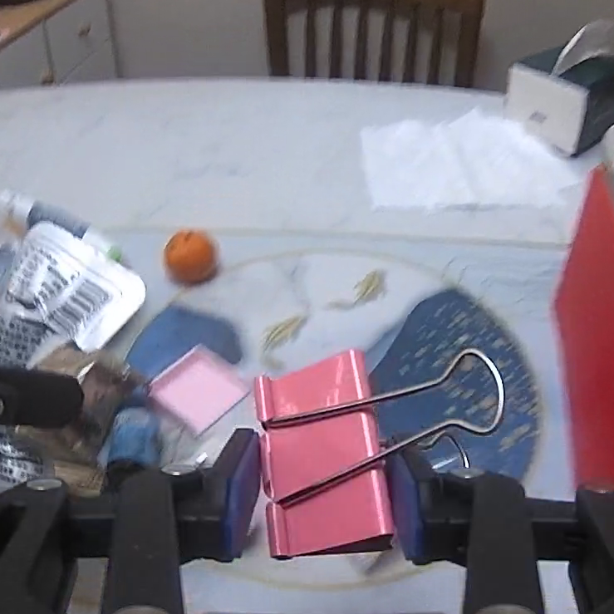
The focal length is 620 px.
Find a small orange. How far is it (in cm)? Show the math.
Position in the image: (189, 257)
Edges: (189, 229), (192, 286)
Span in pixels = √((192 − 189)² + (286 − 229)²) = 57 px
Physical span ≈ 3.9 cm
Distance = focal length × physical span ÷ span in pixels = 620 × 3.9 ÷ 57 = 42.4 cm
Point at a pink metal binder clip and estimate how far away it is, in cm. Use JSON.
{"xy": [322, 456], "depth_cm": 13.9}
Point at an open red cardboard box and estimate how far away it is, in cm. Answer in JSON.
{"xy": [612, 365], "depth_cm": 26.9}
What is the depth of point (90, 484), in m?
0.285
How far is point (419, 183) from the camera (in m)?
0.514
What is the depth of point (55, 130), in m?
0.616
